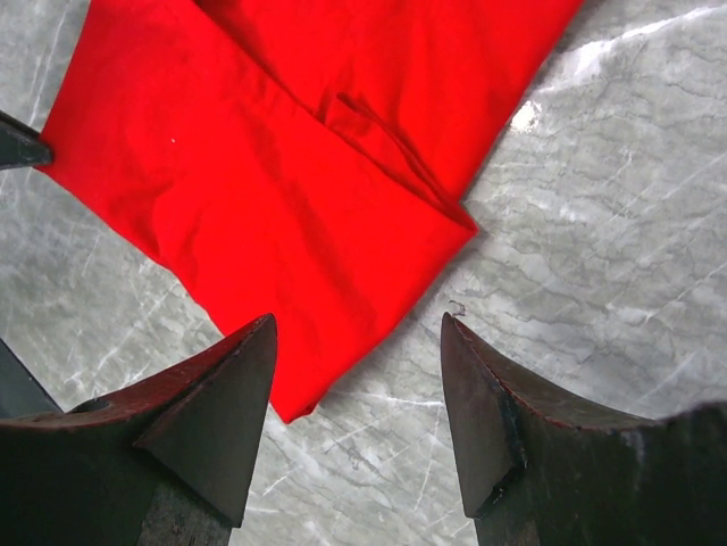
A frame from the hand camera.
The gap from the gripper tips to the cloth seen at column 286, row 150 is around 12.5 centimeters.
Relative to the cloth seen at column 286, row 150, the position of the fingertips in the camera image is lower.
